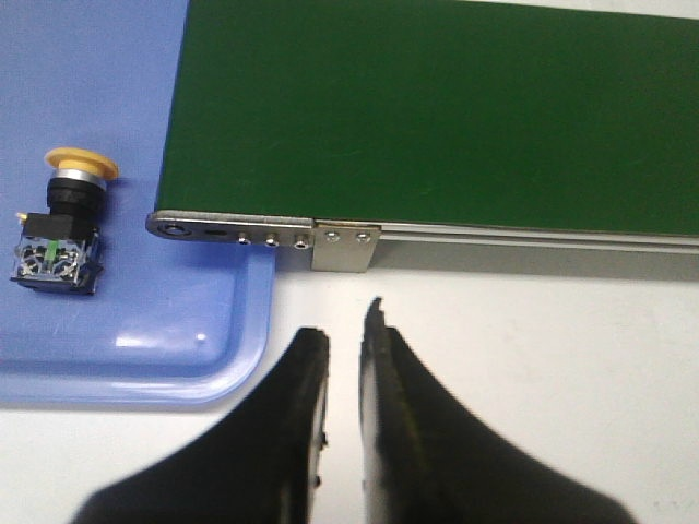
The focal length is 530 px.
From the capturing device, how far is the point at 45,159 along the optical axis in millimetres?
333

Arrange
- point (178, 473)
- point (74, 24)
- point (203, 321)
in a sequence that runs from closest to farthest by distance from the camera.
point (178, 473) < point (203, 321) < point (74, 24)

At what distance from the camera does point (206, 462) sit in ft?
0.210

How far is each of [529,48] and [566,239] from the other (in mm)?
117

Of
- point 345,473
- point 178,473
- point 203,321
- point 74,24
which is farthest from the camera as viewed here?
point 74,24

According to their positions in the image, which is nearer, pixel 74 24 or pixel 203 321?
pixel 203 321

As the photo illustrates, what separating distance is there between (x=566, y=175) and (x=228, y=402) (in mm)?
217

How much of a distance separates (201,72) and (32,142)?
130 mm

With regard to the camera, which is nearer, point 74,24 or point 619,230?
point 619,230

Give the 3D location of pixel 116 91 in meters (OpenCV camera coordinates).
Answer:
(-0.154, -0.097, 0.355)

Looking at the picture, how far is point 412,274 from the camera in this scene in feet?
1.080

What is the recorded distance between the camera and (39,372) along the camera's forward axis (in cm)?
26.9

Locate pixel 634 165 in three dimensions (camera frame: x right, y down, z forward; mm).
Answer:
(154, -39, 292)

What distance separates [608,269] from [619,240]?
0.224 ft

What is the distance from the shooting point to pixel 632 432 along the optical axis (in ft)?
1.004

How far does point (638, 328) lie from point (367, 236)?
0.186m

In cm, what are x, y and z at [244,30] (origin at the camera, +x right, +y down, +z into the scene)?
(-6.0, -11.6, 30.2)

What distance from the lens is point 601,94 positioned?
1.011 feet

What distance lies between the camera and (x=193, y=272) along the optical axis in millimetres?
315

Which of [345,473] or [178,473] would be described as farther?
[345,473]

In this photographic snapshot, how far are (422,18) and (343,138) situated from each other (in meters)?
0.096

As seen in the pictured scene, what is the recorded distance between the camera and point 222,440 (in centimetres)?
7.0

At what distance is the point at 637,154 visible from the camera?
0.295 metres
